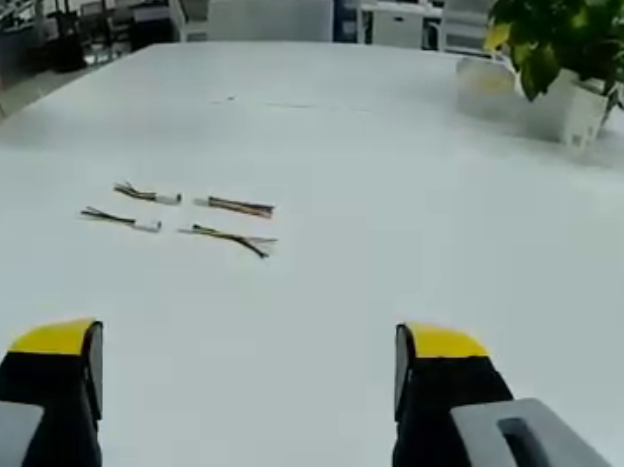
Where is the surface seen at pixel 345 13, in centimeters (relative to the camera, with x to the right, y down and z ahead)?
(30.3, -157.7, 232.0)

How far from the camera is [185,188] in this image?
389 mm

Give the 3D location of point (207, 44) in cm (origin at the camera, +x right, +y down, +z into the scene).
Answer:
(-33.4, -62.7, 106.2)

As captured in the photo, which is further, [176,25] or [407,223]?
[176,25]

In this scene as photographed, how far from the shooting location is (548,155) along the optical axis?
484 millimetres

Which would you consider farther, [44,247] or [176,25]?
[176,25]

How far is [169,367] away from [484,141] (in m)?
0.513

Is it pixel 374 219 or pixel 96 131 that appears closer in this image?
pixel 374 219

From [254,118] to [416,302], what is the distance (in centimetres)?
39.5

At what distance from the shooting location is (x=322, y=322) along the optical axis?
26.4cm

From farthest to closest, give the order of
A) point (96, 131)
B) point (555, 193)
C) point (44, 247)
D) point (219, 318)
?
point (96, 131)
point (555, 193)
point (44, 247)
point (219, 318)

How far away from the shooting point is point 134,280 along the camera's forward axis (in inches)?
10.97

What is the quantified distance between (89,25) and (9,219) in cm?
576.8

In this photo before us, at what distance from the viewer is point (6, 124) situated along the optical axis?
21.14 inches

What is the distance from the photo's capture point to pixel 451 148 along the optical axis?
1.601 feet

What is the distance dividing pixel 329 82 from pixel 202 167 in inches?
15.91

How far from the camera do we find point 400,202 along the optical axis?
0.383m

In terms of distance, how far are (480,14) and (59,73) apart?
5030 millimetres

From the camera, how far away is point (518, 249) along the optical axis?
327 millimetres

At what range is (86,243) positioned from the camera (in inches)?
11.98

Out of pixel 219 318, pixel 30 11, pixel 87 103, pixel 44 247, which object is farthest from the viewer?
pixel 30 11

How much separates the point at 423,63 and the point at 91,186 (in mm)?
861

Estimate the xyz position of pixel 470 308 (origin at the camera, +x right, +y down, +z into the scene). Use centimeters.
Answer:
(12.9, 6.4, 27.4)
